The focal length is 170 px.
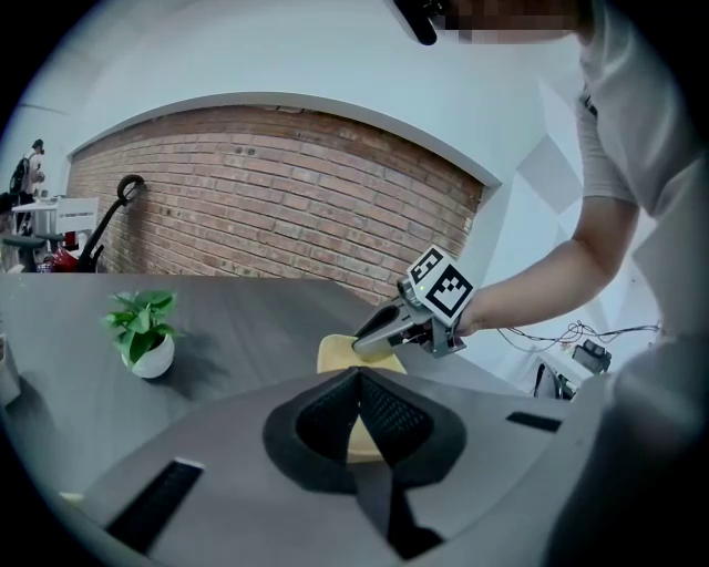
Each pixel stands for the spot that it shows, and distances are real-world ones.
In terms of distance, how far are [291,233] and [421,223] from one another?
1.833ft

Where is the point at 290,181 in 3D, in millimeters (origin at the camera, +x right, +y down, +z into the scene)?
(-266, -423, 605)

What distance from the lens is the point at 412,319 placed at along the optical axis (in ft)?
0.683

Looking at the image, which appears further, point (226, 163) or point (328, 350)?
point (226, 163)

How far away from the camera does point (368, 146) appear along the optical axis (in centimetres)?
58.3

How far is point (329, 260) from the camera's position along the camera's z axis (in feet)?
2.293

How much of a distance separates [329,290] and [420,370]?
38.2 cm

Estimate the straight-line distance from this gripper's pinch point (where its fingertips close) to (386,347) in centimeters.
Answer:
13.0

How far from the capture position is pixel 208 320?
21.9 cm

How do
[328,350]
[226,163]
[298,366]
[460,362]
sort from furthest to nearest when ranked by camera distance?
1. [226,163]
2. [460,362]
3. [328,350]
4. [298,366]

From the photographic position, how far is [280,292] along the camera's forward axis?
0.419 meters

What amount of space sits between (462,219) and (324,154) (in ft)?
2.242

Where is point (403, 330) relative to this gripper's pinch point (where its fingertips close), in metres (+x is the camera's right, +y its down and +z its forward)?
(0.058, 0.011, 0.103)

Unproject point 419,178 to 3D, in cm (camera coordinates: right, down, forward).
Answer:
(27.9, -45.0, 62.6)

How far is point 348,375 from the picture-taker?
0.306ft

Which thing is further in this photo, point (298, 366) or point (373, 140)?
point (373, 140)

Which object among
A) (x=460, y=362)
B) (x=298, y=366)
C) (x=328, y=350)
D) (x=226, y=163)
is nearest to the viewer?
(x=298, y=366)

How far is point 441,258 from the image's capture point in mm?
189

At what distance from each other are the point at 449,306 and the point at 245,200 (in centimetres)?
82.6

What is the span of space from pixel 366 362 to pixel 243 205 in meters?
0.781

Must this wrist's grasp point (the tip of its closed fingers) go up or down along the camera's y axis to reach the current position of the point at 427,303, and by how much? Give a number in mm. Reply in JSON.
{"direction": "up", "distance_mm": 28}

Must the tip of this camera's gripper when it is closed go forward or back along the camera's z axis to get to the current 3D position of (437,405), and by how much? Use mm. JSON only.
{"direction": "back", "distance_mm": 51}

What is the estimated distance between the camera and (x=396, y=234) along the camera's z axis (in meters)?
0.685

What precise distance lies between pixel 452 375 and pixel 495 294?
0.678 ft

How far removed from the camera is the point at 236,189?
59.3 centimetres

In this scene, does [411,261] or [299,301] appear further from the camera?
[411,261]

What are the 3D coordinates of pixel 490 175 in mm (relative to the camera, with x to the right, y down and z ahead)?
(573, -454, 515)
